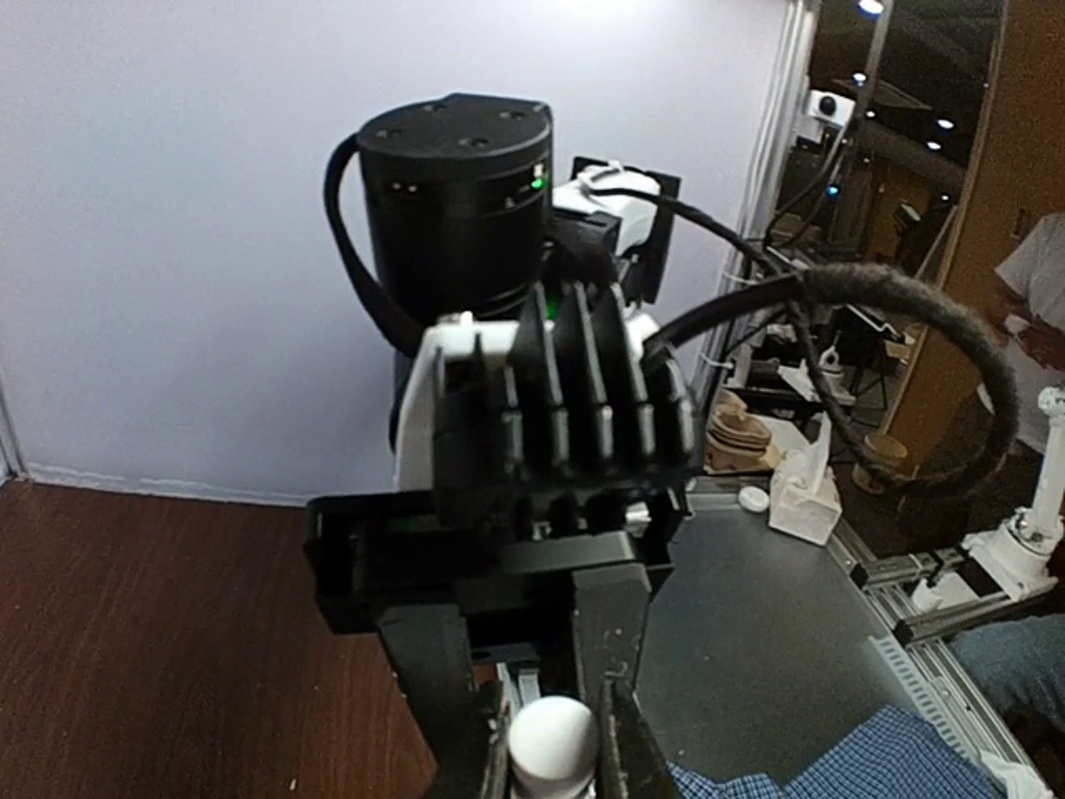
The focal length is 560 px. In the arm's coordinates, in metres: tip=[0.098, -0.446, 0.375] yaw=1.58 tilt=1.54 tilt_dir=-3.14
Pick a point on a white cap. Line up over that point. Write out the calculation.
White cap: pixel (553, 739)
Where the gripper would land: (553, 706)
Offset right in the picture ~ -0.001 m
Offset up in the picture ~ -0.013 m
Picture right, in the arm's axes = (cos(yaw), sin(yaw)) = (cos(1.58), sin(1.58)) = (-0.009, 1.000)
Picture up, in the arm's axes = (-sin(yaw), cos(yaw)) = (-1.000, -0.009)
Move = offset right * picture right + offset up * picture up = -0.001 * (-0.009, 1.000) + (-0.013) * (-1.000, -0.009) = (0.013, -0.001) m
Goal = tip + move = (0.098, -0.446) + (0.013, -0.001) = (0.111, -0.447) m
Length of the move = sqrt(0.013**2 + (-0.001)**2) = 0.013 m
Lined up before moving (within 0.02 m)? 0.013 < 0.02, so yes
